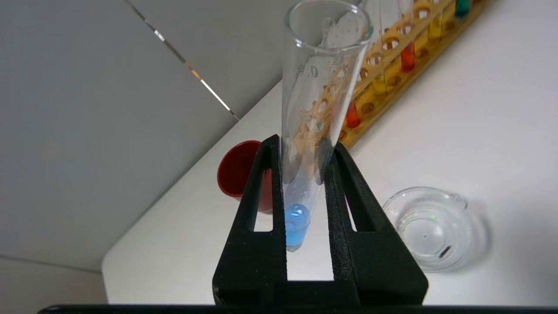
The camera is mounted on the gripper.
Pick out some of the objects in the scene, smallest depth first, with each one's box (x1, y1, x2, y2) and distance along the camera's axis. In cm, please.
1. clear glass beaker: [383, 187, 478, 272]; 31.9 cm
2. wooden test tube rack: [339, 0, 491, 148]; 39.8 cm
3. red cup: [217, 140, 272, 214]; 40.5 cm

